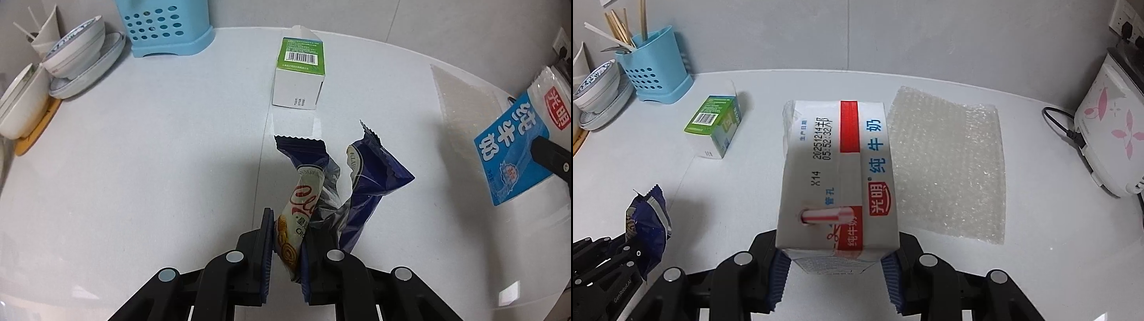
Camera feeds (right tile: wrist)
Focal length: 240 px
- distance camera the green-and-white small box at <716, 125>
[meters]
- 0.267m
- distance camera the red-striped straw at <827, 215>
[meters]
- 0.073m
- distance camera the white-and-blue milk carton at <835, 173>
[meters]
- 0.081m
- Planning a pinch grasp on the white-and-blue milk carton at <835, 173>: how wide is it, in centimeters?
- 3.8cm
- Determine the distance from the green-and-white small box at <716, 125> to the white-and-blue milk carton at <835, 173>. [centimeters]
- 24.0cm
